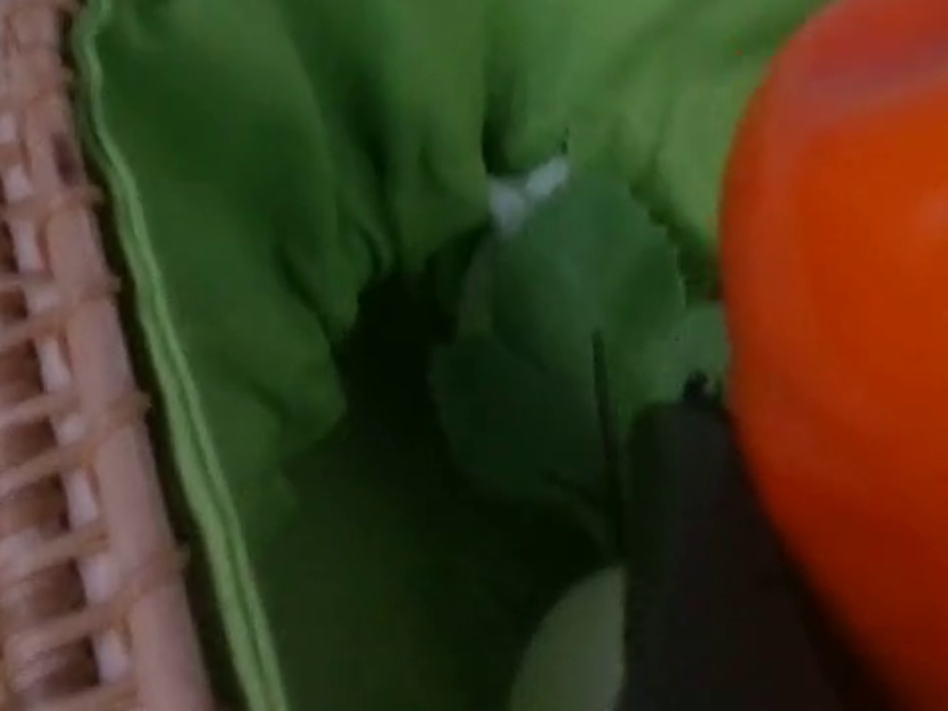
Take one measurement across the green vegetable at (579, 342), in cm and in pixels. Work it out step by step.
Actual span ≈ 4.6 cm
Endpoints: (503, 500), (644, 208)
Span in pixels = √((644 - 503)² + (500 - 208)²) = 324 px
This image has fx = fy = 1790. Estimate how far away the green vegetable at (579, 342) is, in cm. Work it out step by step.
Distance = focal length × actual span / span in pixels = 1790 × 4.6 / 324 = 25.4 cm
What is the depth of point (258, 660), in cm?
14.5
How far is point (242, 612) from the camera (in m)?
0.146
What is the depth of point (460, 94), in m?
0.243
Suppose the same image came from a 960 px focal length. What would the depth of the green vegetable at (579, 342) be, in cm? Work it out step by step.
Distance = focal length × actual span / span in pixels = 960 × 4.6 / 324 = 13.6 cm
